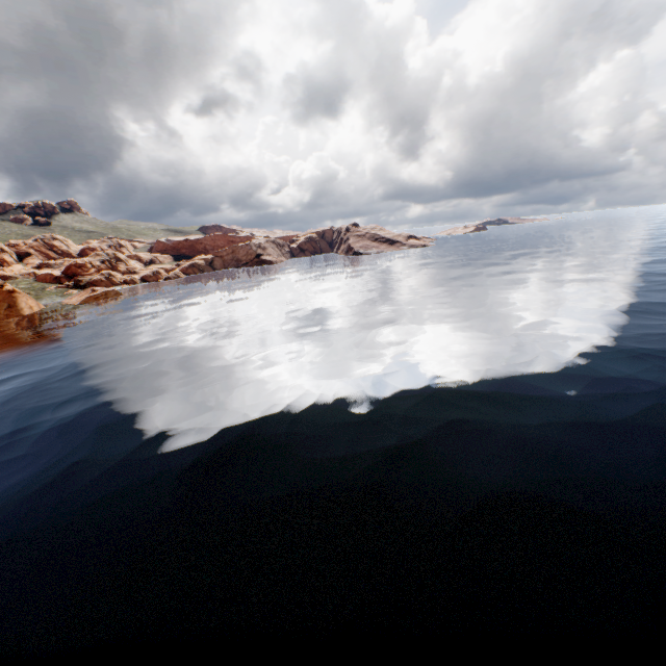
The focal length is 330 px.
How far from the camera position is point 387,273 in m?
61.8

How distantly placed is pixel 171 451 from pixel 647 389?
2199 cm

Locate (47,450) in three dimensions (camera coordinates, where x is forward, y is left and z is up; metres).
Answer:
(15.87, 13.61, -5.58)

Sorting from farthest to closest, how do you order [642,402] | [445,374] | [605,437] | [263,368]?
[263,368] → [445,374] → [642,402] → [605,437]

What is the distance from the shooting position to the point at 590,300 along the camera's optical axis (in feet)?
101

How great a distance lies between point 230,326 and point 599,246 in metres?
74.7

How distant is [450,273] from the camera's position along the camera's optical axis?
178ft

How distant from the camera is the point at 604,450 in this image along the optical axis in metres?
12.1

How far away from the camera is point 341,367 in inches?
850

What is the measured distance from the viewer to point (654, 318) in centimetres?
2439

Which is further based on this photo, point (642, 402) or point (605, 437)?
point (642, 402)

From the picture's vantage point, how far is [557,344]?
21.6m

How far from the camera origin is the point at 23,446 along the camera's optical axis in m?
16.4

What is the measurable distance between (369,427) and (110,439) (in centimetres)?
1254

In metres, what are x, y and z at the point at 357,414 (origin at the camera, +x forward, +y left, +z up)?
(16.03, -1.18, -3.93)

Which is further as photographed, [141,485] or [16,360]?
[16,360]

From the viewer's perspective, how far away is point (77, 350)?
1280 inches

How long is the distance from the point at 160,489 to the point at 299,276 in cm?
6142

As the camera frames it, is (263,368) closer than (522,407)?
No

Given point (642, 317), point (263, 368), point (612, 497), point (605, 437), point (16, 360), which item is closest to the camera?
point (612, 497)

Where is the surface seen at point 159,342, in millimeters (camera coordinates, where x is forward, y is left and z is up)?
(31984, 16642, -950)

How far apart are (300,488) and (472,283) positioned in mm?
39489

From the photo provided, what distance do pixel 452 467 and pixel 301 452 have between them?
19.3 feet
